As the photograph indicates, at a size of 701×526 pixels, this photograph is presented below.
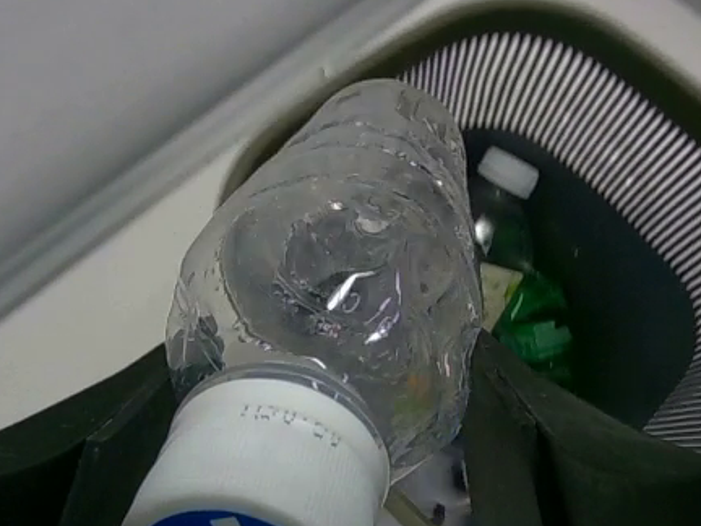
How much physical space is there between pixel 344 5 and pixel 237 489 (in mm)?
738

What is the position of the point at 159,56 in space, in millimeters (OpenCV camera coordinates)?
(-178, -194, 595)

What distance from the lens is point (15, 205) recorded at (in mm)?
598

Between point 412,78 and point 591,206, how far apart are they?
0.159 m

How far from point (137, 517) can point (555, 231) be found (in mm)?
429

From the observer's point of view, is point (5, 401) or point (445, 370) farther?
point (5, 401)

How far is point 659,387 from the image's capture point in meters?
0.386

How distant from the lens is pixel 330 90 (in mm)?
304

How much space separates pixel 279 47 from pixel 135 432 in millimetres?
667

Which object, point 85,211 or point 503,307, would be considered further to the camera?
point 85,211

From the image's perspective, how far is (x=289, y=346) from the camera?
10.5 centimetres

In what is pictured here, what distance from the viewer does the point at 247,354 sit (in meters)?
0.105

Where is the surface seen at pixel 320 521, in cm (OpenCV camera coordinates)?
(-0.4, 3.1, 7.7)

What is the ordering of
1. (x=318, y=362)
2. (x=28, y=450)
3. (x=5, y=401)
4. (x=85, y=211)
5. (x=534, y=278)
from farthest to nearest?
(x=85, y=211)
(x=5, y=401)
(x=534, y=278)
(x=318, y=362)
(x=28, y=450)

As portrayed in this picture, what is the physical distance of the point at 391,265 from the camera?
119 millimetres

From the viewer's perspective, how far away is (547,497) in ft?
0.231

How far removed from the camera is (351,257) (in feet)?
0.384
